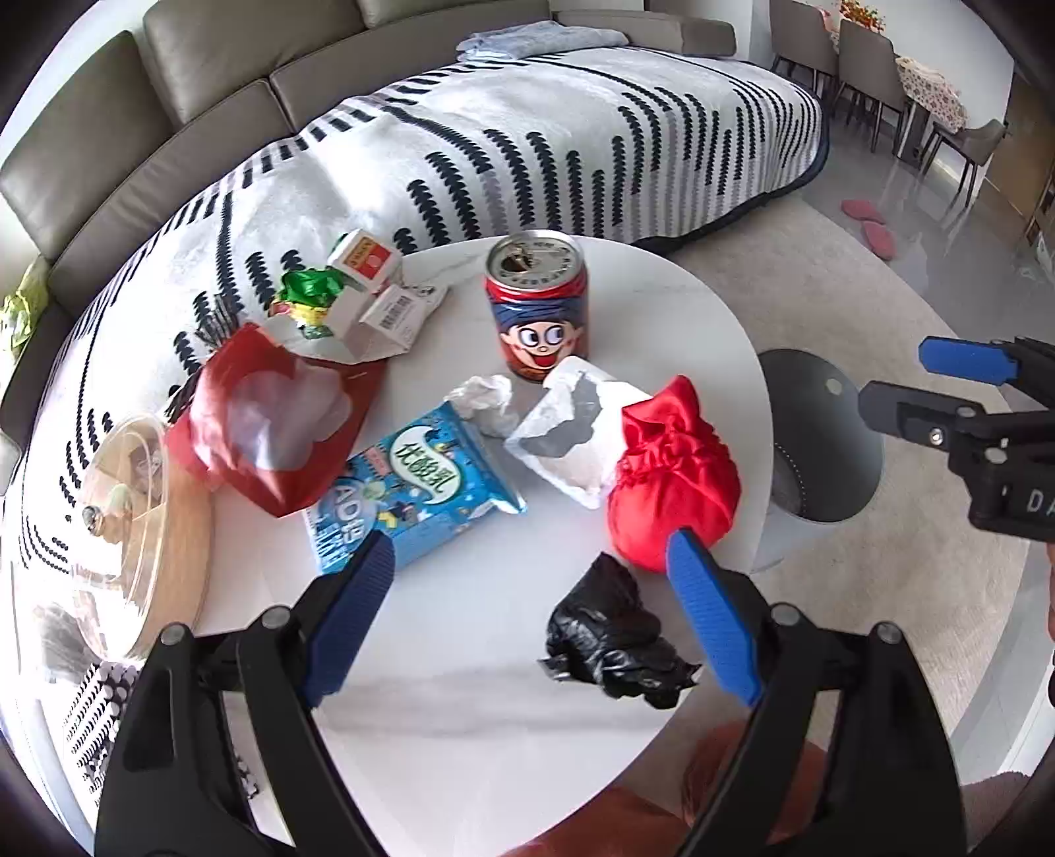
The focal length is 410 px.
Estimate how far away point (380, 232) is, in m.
0.445
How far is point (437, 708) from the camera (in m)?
0.194
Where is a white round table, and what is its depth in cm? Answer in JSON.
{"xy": [475, 712], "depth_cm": 19.1}
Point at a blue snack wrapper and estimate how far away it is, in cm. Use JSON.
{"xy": [409, 488], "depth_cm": 21.8}
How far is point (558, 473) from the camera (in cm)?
22.5
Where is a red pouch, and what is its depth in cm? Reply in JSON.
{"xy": [271, 422], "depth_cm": 21.5}
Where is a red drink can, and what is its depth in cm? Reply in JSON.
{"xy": [538, 307], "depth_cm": 22.0}
